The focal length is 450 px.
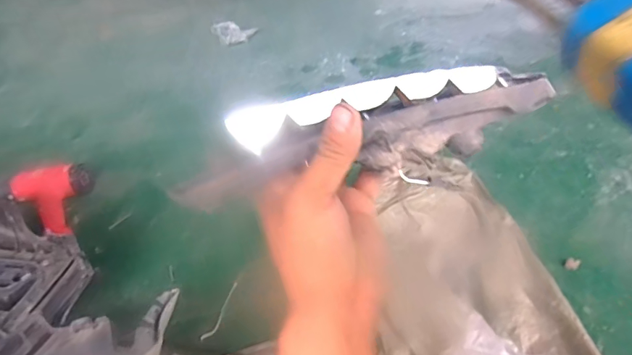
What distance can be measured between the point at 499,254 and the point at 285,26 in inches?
41.29

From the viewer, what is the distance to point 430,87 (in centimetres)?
29.5

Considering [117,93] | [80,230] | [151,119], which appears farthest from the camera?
[117,93]

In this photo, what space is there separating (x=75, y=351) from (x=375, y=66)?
1.043 metres

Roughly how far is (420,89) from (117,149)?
95.3 centimetres

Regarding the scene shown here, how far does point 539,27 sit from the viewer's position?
1330 millimetres

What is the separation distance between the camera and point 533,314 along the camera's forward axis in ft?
2.312

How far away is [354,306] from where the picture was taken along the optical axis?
0.849 ft

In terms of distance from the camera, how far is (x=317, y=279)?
0.248m

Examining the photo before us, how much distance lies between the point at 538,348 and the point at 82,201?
0.911 m

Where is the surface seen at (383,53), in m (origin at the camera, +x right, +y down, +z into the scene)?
(0.205, -0.374, 1.368)

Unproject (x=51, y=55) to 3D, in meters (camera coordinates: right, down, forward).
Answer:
(-0.882, -0.407, 1.505)

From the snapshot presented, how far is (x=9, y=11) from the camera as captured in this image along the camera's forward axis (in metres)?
1.719

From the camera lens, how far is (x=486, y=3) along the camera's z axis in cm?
145.8

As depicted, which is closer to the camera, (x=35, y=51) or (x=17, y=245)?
(x=17, y=245)

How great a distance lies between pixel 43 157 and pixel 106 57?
0.594 metres

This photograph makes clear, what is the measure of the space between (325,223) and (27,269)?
2.398ft

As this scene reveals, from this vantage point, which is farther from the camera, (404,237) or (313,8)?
(313,8)

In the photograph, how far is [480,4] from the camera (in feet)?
4.817

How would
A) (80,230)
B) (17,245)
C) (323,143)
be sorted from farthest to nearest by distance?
(80,230)
(17,245)
(323,143)

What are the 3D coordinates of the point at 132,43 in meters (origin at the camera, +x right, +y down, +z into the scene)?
(-0.639, -0.469, 1.578)

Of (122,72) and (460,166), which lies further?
(122,72)

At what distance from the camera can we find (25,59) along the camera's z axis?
4.856 ft
